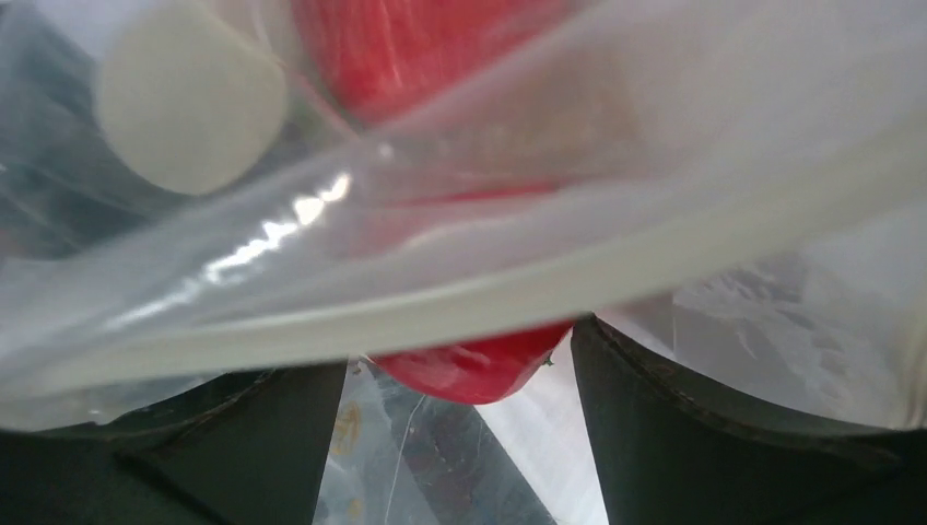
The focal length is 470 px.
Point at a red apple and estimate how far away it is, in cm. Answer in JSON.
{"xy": [470, 373], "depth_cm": 12.6}
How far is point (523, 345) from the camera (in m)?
0.128
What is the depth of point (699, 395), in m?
0.081
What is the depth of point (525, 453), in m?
0.207
